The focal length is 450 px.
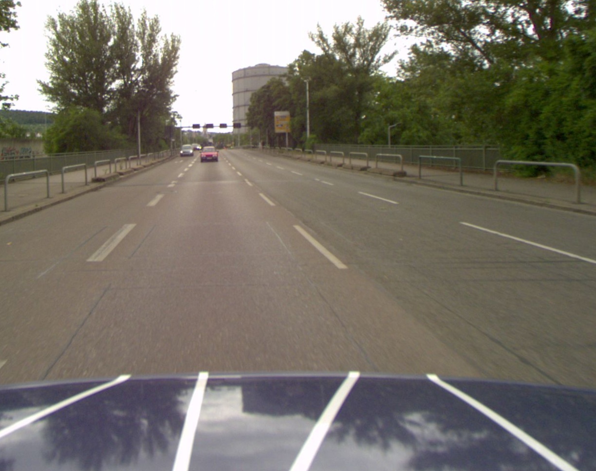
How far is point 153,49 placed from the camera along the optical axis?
49.0 m

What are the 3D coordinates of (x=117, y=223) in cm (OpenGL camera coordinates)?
(-413, 21, -961)

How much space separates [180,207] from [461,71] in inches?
674

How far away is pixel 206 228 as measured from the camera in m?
9.11

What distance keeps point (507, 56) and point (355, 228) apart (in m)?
16.3

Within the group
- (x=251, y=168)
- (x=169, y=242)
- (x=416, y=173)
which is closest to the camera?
(x=169, y=242)

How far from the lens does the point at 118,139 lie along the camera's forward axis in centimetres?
4423

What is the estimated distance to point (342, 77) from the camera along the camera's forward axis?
5497 cm

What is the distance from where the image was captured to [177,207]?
39.6ft

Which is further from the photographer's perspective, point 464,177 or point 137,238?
point 464,177

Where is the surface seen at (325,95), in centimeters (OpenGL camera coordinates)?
(297, 1671, -5308)

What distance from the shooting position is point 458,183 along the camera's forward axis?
17178mm

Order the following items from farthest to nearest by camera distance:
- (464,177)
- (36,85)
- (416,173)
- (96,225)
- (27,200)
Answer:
(36,85), (416,173), (464,177), (27,200), (96,225)

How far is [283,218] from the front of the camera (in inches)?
384

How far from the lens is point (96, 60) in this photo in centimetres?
4924

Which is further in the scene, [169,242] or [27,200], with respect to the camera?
[27,200]

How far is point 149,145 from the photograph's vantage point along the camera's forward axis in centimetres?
6562

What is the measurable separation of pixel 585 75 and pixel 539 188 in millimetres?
3453

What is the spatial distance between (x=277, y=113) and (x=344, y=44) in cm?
1764

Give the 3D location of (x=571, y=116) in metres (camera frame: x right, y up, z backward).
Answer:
(8.72, 4.05, -16.42)

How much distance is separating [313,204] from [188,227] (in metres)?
4.00

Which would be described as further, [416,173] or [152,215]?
[416,173]

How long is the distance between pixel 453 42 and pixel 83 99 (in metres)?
41.4
